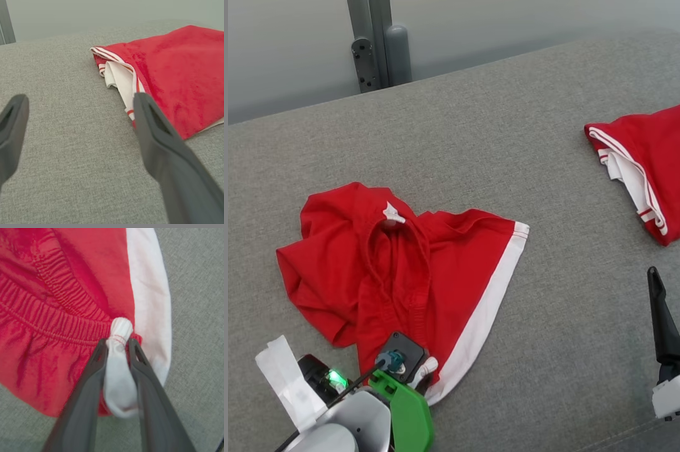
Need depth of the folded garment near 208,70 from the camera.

roughly 290 mm

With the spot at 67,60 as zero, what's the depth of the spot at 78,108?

roughly -84 mm

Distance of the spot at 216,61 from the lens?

roughly 300 mm

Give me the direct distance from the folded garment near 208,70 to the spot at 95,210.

roughly 186 mm

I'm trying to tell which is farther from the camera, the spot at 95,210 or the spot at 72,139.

the spot at 72,139

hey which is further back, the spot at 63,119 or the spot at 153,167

the spot at 63,119

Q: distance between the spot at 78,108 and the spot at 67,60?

roughly 113 mm

